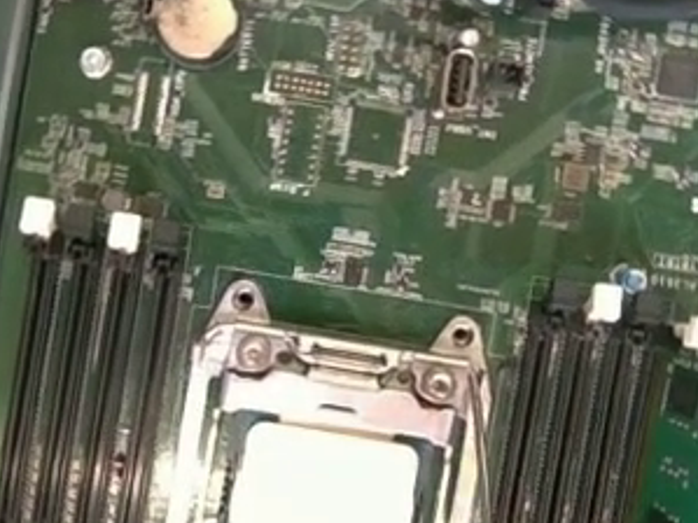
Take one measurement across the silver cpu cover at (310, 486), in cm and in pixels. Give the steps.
True size ~ 7.6 cm
Endpoints: (175, 466), (475, 512)
Size in pixels = sqrt((475 - 175)**2 + (512 - 466)**2) = 304 px
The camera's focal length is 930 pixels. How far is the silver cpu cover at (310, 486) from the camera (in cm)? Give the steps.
Distance from the camera = focal length * true size / size in pixels = 930 * 7.6 / 304 = 23.2 cm
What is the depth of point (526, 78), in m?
0.233
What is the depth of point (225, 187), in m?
0.232
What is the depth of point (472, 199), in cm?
23.4
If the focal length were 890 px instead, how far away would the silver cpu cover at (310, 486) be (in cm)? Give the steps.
Distance from the camera = focal length * true size / size in pixels = 890 * 7.6 / 304 = 22.2 cm
